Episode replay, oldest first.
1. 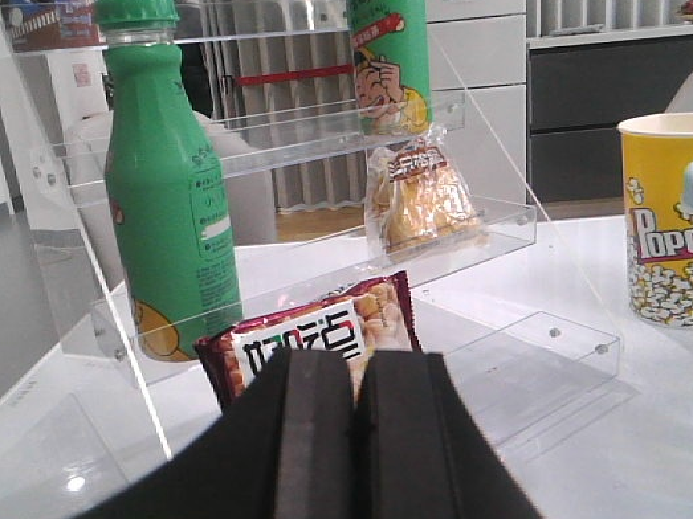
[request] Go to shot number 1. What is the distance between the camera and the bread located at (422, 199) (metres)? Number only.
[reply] 0.493
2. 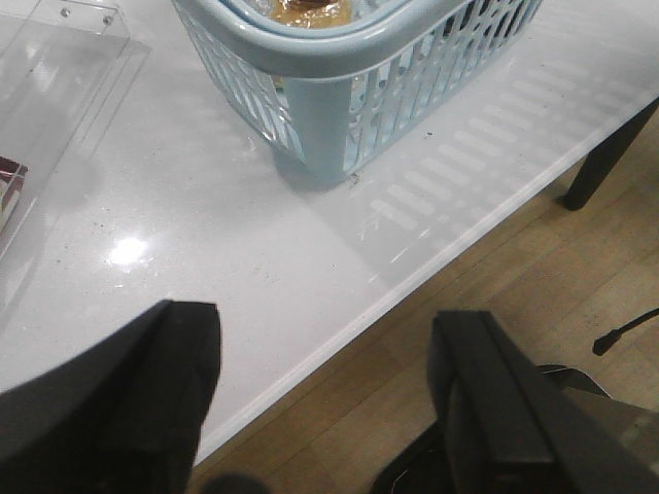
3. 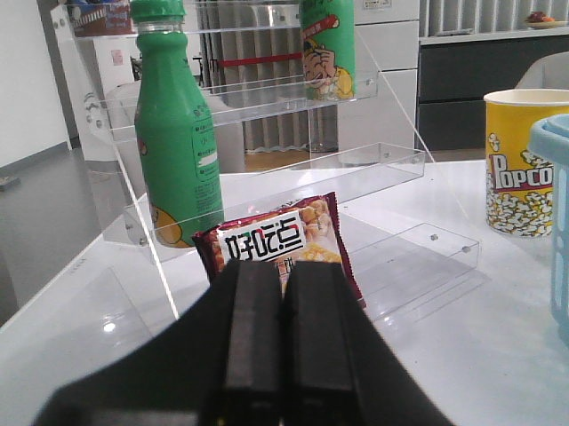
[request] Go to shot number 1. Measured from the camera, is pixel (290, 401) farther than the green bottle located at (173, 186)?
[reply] Nope.
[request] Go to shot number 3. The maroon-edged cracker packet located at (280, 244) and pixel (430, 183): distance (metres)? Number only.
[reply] 0.509
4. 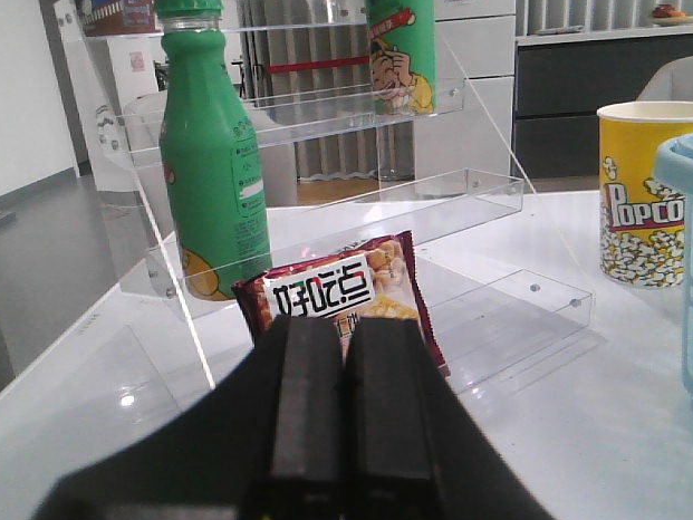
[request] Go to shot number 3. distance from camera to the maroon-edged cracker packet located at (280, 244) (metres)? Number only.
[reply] 0.378
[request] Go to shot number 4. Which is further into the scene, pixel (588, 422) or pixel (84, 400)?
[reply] pixel (84, 400)
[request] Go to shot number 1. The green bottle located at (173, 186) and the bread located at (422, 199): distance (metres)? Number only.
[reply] 0.204
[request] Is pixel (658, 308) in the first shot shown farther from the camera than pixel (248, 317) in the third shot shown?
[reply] Yep.
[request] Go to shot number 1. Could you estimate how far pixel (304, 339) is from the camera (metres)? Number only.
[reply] 0.373
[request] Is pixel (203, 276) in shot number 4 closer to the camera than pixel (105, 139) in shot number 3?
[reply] Yep.
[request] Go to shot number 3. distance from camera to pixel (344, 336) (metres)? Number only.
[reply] 0.083
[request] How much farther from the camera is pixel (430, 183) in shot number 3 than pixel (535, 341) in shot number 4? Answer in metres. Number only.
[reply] 0.303
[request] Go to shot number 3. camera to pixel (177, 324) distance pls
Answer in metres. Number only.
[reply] 0.083
